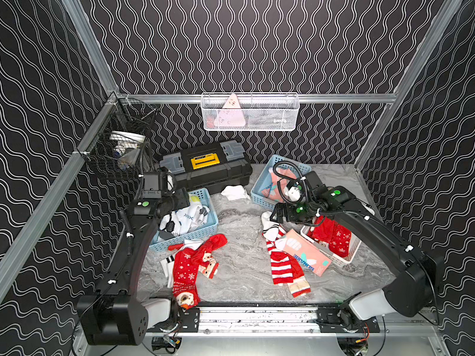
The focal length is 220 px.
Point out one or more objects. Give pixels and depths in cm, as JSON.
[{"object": "pink triangle card", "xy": [231, 115], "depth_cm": 88.2}]
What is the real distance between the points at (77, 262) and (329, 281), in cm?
89.5
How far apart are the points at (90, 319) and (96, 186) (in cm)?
57.8
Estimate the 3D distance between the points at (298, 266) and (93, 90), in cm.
103.1
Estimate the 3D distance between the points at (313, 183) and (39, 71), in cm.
80.0
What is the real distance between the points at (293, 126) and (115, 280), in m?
0.828
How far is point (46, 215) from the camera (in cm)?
58.0
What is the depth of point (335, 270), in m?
0.870
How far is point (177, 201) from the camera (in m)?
0.716
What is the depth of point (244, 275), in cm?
85.9
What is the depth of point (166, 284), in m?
0.828
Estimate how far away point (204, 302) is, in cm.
80.7
